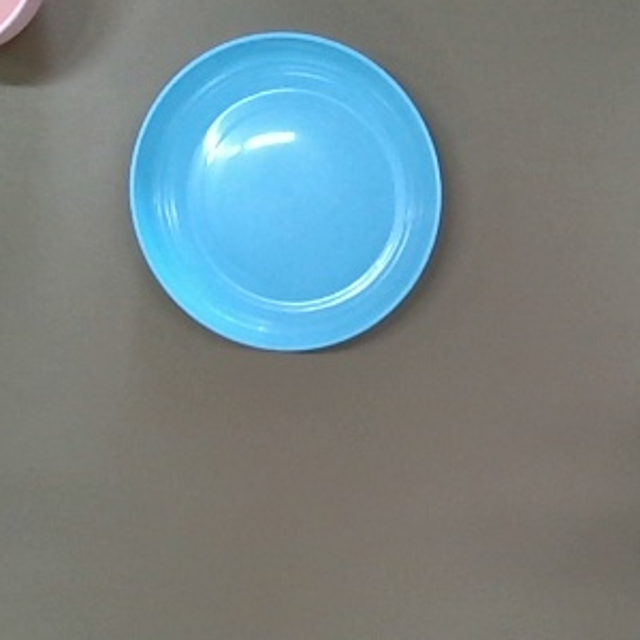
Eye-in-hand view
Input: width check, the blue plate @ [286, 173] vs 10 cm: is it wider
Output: Yes.
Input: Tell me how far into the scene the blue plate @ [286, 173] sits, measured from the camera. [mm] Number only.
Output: 540
